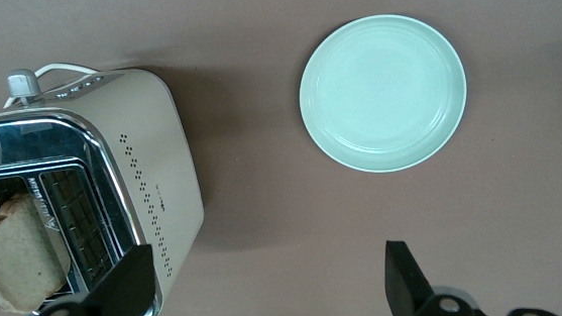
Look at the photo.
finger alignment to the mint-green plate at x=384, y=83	right by 11.9 cm, up by 5.9 cm
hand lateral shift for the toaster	left by 16.5 cm
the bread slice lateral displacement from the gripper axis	left by 24.4 cm
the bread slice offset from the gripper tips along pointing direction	18.1 cm
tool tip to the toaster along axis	17.4 cm
